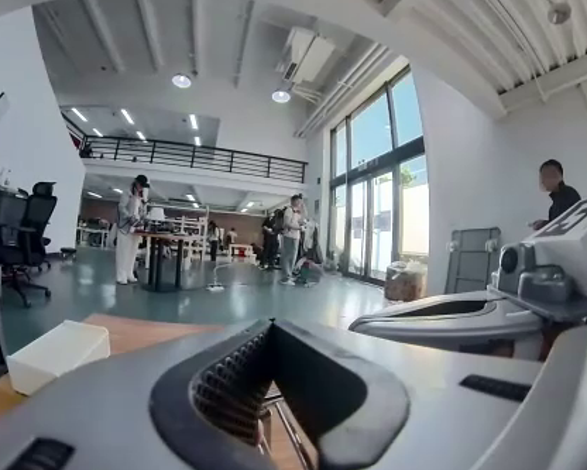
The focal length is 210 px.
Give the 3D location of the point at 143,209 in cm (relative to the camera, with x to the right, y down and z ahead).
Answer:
(-216.2, -34.1, 261.6)

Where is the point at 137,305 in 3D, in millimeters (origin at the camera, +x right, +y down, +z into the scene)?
(-1654, 800, 1906)

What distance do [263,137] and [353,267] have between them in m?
4.827

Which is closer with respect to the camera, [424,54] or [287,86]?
[424,54]

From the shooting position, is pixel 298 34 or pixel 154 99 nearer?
pixel 298 34

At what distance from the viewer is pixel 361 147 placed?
5.135 metres

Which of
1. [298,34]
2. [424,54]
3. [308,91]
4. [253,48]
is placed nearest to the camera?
[424,54]

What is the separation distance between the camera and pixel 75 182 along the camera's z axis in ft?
10.083

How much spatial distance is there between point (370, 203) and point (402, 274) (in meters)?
2.098

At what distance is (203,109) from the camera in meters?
5.623

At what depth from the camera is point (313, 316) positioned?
2481 mm

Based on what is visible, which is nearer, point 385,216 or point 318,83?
point 385,216

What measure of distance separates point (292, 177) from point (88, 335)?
6880 mm

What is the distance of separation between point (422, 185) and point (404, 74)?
8.272 ft

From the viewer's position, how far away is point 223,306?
2426mm

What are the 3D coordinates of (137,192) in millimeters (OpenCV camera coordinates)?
(-2250, -589, 2565)

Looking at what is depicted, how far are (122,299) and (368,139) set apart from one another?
18.862 ft

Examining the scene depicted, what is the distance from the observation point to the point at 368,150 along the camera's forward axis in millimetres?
4877

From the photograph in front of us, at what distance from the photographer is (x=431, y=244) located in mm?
2942

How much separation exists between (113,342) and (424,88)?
4.683 m

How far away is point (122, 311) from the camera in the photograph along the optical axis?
1678mm

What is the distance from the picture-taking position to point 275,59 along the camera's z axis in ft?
16.010

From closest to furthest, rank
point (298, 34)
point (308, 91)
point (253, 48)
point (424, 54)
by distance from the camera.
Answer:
1. point (424, 54)
2. point (298, 34)
3. point (253, 48)
4. point (308, 91)
